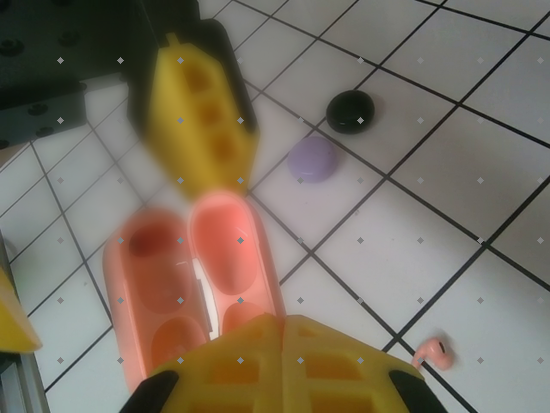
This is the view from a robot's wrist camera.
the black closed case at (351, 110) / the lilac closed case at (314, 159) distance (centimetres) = 6.4
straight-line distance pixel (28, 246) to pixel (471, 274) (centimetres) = 52.8
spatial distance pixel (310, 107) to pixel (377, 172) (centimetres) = 11.6
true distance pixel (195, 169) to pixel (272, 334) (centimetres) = 6.2
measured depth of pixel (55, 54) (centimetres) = 10.4
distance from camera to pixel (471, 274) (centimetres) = 25.9
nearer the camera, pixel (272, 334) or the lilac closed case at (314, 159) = pixel (272, 334)
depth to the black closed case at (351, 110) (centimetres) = 33.9
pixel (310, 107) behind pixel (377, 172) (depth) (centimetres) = 6.2
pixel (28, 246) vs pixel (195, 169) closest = pixel (195, 169)
